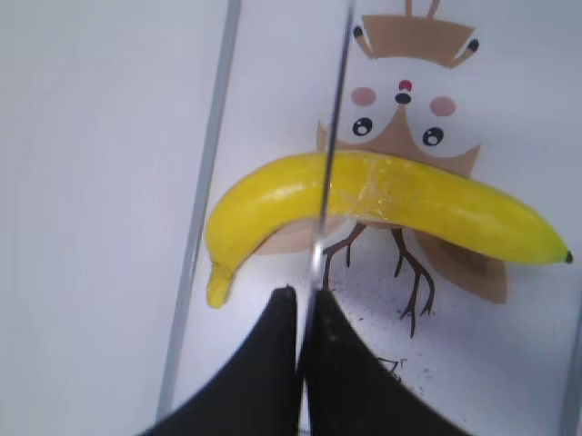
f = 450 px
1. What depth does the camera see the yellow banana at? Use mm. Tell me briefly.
210 millimetres from the camera.
